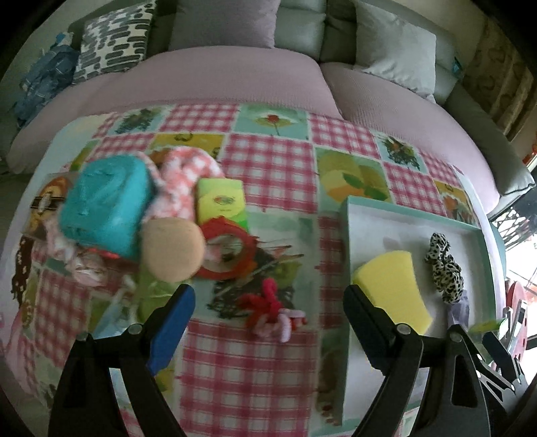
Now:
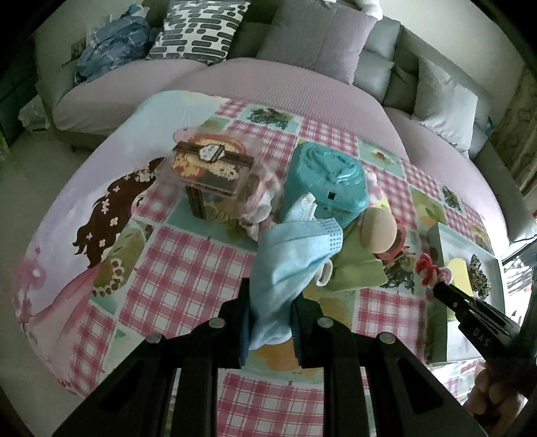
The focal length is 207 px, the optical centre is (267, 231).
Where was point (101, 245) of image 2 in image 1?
[21, 290]
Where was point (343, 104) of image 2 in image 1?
[246, 70]
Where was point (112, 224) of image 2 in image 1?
[24, 272]
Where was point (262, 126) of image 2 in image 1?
[125, 135]
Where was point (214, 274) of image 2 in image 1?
[68, 306]
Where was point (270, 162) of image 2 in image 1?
hidden
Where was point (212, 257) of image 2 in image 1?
[65, 293]
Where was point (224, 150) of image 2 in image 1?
[51, 197]
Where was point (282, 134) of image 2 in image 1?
[140, 137]
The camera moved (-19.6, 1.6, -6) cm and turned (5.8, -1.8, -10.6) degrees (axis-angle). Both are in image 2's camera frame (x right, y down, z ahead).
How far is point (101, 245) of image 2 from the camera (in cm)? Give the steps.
Same point in image 1: (21, 290)
Lens distortion: too large to triangulate
Depth: about 19.1 cm
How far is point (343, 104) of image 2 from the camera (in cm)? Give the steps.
Same point in image 1: (246, 70)
Lens distortion: too large to triangulate
Depth: about 50.1 cm
